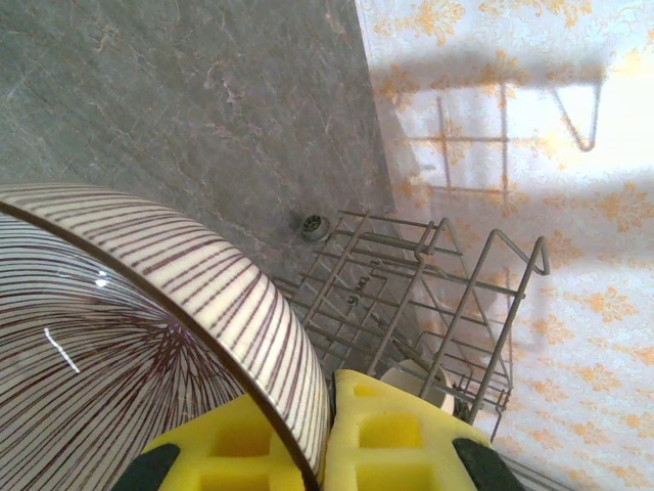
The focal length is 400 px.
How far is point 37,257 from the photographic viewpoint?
102 millimetres

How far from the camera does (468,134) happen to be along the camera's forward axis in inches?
18.97

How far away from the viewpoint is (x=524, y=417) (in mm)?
727

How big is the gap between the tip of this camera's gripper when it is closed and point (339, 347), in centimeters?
48.3

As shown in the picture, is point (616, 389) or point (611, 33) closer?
point (611, 33)

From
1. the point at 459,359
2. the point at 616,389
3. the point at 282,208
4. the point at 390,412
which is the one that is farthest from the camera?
the point at 459,359

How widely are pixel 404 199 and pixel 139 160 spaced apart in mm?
393

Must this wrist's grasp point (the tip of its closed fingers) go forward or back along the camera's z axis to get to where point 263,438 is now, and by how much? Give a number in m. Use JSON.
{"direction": "back", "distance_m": 0.022}

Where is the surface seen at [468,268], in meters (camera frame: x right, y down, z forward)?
(0.221, 0.033, 0.604)

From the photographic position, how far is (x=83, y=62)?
271 mm

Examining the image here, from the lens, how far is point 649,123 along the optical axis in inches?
14.54

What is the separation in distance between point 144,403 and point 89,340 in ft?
0.087

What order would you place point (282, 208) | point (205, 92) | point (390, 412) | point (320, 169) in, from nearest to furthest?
point (390, 412) < point (205, 92) < point (282, 208) < point (320, 169)

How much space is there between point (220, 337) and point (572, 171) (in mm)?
485

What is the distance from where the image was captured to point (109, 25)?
0.279 meters

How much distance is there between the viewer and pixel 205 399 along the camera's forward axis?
0.127 meters

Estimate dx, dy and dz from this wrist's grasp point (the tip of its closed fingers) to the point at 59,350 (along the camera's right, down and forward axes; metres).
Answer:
(-0.080, -0.003, 0.027)

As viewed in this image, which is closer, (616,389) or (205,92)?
(205,92)

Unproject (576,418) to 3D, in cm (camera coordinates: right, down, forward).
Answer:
(41.5, 28.0, 64.8)

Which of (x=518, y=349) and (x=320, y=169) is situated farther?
(x=518, y=349)

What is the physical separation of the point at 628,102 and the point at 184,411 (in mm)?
448

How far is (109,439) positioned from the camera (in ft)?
0.404

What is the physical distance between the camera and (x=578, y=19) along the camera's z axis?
35.7 centimetres

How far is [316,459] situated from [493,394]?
0.792m

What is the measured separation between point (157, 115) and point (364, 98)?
281 millimetres

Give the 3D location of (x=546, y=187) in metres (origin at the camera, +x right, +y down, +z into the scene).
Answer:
(0.260, -0.068, 0.463)

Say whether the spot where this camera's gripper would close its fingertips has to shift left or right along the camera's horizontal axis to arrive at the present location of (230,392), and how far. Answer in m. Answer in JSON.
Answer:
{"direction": "left", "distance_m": 0.029}
